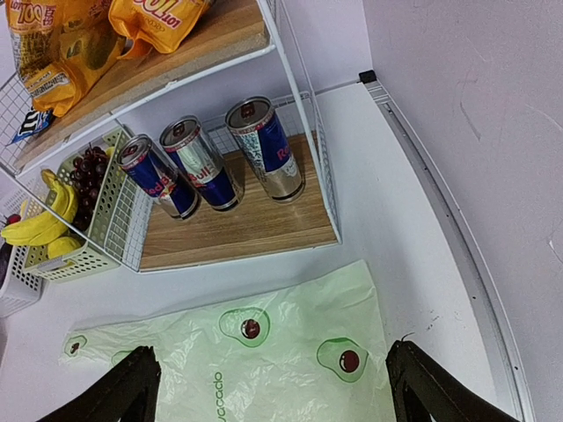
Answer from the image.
<question>Of the two, pixel (65, 107) and pixel (36, 46), which is closest to the camera? Use a full sentence.</question>
<answer>Between pixel (65, 107) and pixel (36, 46), the one more in the foreground is pixel (36, 46).</answer>
<question>What's the distance from my viewpoint to pixel (193, 337) in inches? Use a full sentence.</question>
<answer>Seen from the camera, pixel (193, 337) lies at a depth of 13.0 inches.</answer>
<question>Which is at a greater distance from the camera, pixel (471, 400) or pixel (116, 86)? Use a full sentence.</question>
<answer>Between pixel (471, 400) and pixel (116, 86), the object deeper in the scene is pixel (116, 86).</answer>
<question>From the camera, how far is pixel (206, 380) in inches? Use a full sentence.</question>
<answer>In camera coordinates, pixel (206, 380) has a depth of 11.8 inches.</answer>
